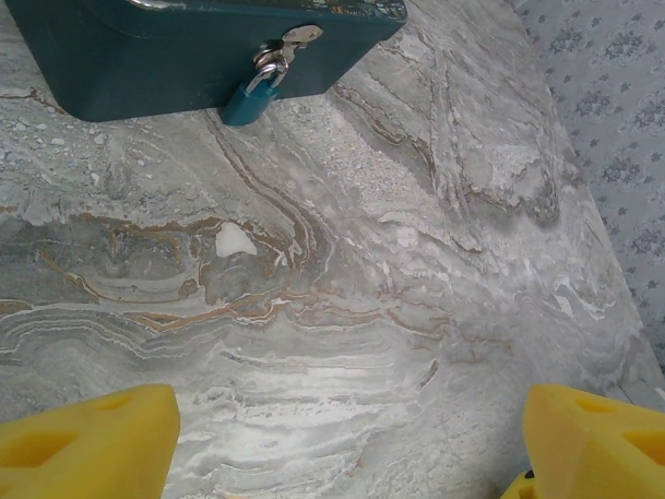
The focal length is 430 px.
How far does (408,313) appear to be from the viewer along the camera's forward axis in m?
0.277

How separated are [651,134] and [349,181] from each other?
0.543m

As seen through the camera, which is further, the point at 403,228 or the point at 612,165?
the point at 612,165

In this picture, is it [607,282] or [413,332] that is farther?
[607,282]

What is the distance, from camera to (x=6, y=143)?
0.516 ft

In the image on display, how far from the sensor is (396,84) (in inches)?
13.83

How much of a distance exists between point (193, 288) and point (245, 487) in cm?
8.5

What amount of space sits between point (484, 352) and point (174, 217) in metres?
0.241

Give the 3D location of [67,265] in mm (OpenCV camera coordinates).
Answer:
(-98, 6, 158)

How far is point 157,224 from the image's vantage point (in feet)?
0.610

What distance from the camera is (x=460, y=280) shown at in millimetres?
326

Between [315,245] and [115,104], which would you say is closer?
[115,104]

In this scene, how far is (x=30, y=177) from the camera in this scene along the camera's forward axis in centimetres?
15.9

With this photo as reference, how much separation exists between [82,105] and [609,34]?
28.90 inches

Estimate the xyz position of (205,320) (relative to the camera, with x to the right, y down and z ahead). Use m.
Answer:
(-0.055, 0.031, 0.187)

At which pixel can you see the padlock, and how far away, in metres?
(253,94), 0.209 metres

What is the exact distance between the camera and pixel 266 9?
0.530 feet

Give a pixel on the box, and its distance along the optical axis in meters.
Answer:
(154, 50), 0.152 meters

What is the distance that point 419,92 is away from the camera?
37.3 cm
